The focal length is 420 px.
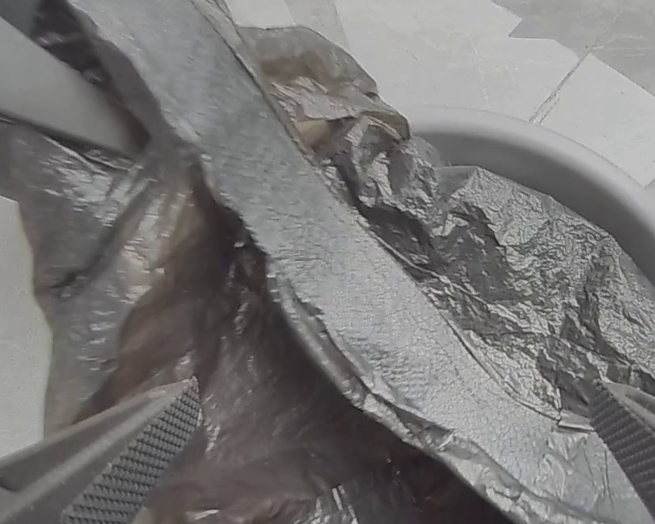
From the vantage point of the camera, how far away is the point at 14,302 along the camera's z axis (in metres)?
0.480

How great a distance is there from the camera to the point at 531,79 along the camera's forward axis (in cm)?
34.1

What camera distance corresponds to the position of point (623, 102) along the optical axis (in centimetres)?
31.2

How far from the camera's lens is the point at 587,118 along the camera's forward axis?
0.321 m

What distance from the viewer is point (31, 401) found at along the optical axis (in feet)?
1.466

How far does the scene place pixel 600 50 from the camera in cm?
32.4

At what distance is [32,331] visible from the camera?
46.1 cm

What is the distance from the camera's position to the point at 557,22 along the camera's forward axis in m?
0.340

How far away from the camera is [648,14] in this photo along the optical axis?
0.311m
